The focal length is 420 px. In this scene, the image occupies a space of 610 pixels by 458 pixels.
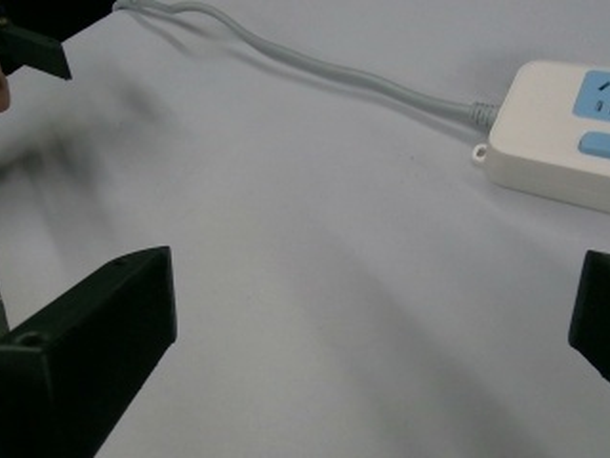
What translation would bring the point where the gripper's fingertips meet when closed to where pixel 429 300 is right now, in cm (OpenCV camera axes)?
(4.5, 2.6, 8.3)

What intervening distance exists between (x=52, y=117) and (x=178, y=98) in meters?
0.134

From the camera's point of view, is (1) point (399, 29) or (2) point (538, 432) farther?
(1) point (399, 29)

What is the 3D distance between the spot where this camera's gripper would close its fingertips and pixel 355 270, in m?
0.106

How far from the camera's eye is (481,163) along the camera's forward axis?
22.2 centimetres

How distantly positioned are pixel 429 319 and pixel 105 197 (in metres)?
0.243

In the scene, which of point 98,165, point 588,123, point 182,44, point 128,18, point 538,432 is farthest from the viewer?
point 128,18

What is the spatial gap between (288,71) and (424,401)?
0.254 m

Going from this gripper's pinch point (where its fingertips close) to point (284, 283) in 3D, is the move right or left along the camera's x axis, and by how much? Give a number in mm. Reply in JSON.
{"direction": "left", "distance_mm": 26}

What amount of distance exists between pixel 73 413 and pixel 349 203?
7.50 inches

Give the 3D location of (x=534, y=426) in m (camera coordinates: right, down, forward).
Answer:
(0.090, 0.077, 0.156)

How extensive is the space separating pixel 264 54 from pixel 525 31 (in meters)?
0.196

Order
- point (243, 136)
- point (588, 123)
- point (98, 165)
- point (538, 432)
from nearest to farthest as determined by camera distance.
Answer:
point (538, 432), point (588, 123), point (243, 136), point (98, 165)

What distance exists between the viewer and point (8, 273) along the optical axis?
298mm

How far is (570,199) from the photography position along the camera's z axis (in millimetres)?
192

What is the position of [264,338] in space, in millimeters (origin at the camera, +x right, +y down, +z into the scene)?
(-20, 56, 212)

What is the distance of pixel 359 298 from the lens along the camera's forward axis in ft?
0.679

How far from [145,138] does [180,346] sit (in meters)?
0.180

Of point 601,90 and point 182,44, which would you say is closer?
point 601,90

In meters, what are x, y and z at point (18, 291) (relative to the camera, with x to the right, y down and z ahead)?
(-0.191, 0.041, 0.286)

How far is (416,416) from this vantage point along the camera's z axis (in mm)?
172

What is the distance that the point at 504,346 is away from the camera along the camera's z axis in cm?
17.4

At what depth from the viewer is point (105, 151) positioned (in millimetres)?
338

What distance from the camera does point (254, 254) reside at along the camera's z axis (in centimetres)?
24.1

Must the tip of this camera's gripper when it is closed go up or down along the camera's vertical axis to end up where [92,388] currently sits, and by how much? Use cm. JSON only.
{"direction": "down", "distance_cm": 1.7}

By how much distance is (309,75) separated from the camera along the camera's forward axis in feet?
1.021

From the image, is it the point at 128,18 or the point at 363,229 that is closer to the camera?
the point at 363,229
